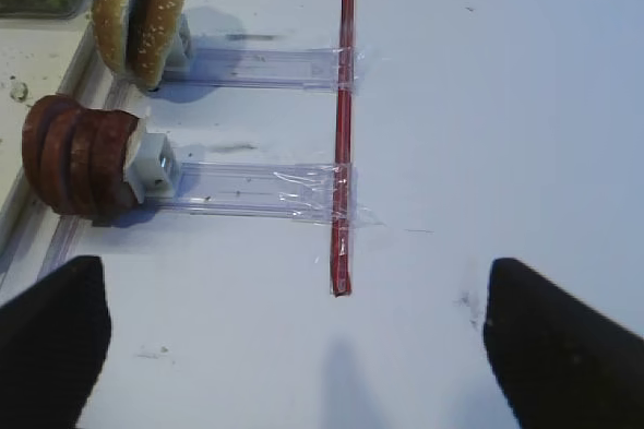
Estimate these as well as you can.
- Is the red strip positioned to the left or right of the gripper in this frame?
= right
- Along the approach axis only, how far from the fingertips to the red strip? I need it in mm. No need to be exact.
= 260
